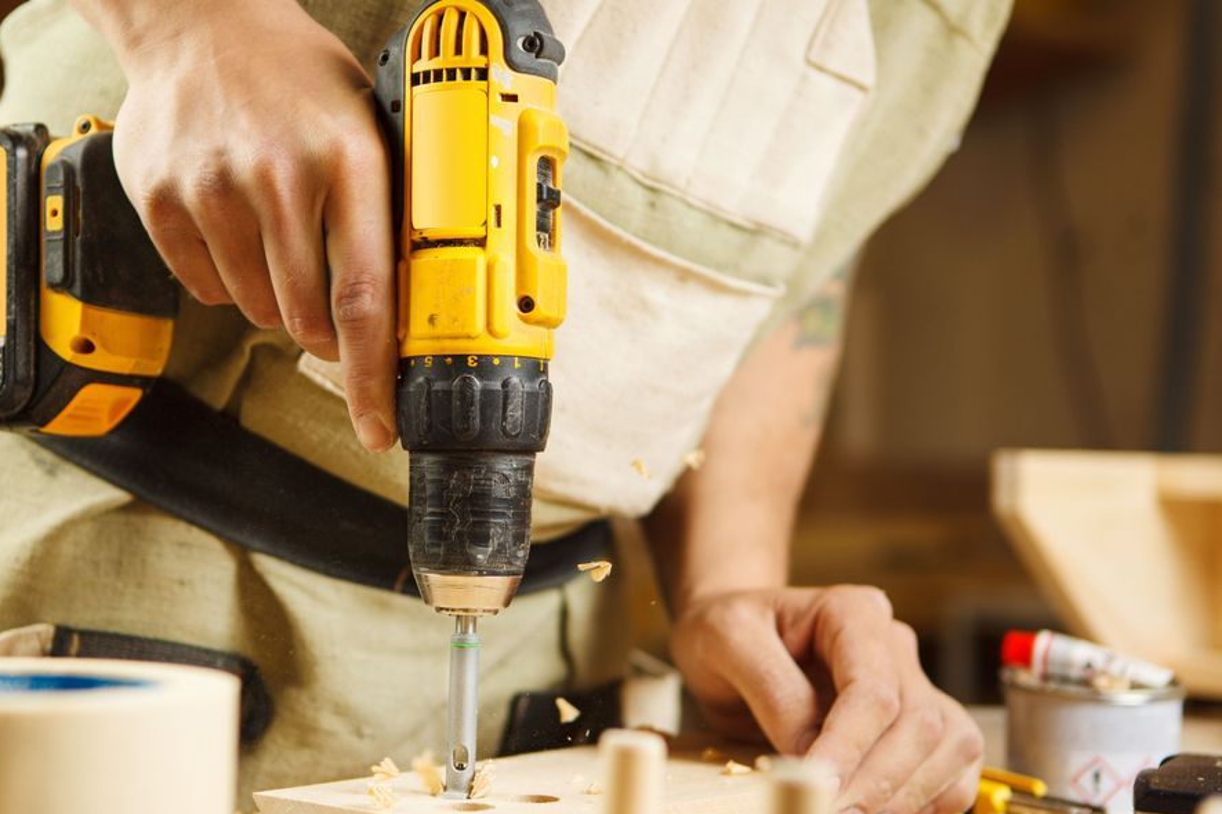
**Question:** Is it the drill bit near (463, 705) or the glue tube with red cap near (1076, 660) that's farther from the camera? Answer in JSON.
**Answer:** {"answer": "glue tube with red cap"}

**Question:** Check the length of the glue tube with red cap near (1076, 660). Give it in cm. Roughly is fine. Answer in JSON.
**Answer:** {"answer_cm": 9}

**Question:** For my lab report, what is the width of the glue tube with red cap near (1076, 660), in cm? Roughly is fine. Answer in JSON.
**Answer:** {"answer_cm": 2}

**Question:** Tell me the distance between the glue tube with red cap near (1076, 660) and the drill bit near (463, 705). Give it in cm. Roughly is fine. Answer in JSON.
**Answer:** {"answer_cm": 36}

